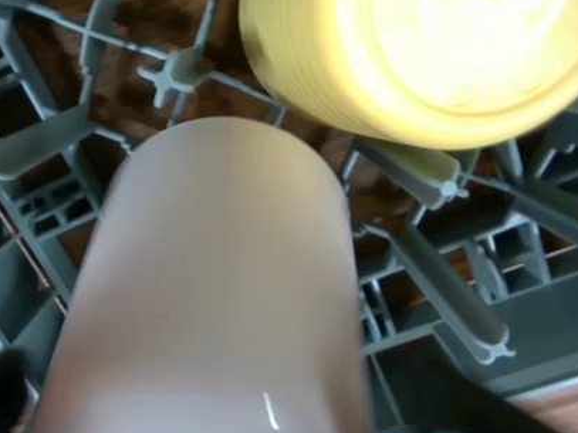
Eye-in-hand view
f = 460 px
**Which is at less depth: the spot at (560, 216) or the spot at (259, 284)? Tell me briefly.**
The spot at (259, 284), by the look of it.

**The spot at (188, 328) and the spot at (159, 91): distance? (Unit: inches) Tell me briefly.**
My estimate is 2.2 inches.

**What's the camera depth reading for the spot at (159, 91)? (Unit: inches) Tell me briefly.**
Depth: 4.1 inches.

**Estimate the distance between the camera and the spot at (176, 219). (Unit: inches) Tell me briefly.**
The depth is 4.0 inches.

**How far does the camera sit from the spot at (188, 328)? (Unit: inches) Tell me briefly.**
It's 3.2 inches away.

**What distance separates the spot at (429, 175) from the camera? (Unit: inches) Tell me briefly.**
4.8 inches or so.

